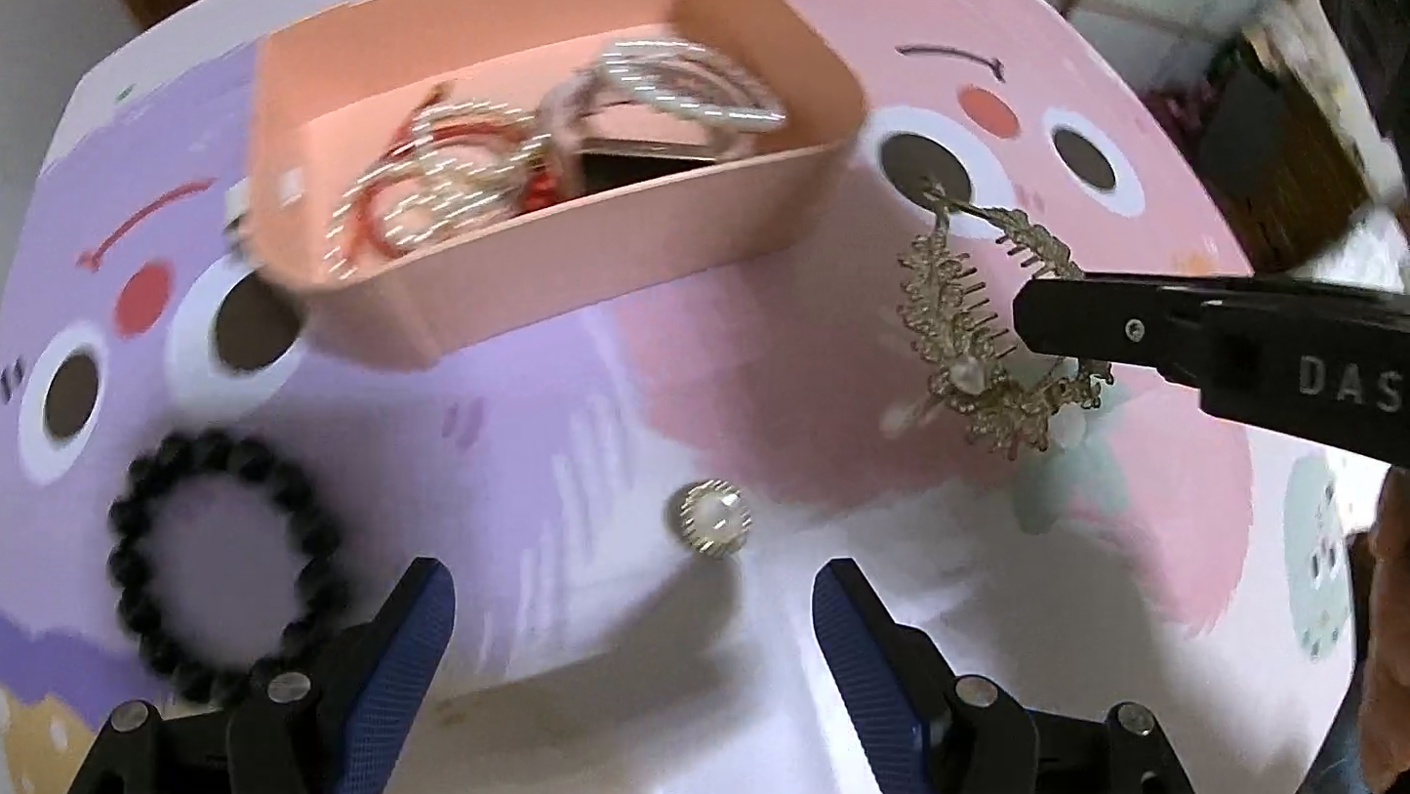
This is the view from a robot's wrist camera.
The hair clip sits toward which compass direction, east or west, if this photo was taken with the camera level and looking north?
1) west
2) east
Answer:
2
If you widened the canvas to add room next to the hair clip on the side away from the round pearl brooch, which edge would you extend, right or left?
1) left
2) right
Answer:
2
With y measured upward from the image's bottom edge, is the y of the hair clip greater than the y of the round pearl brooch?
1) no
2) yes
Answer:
2
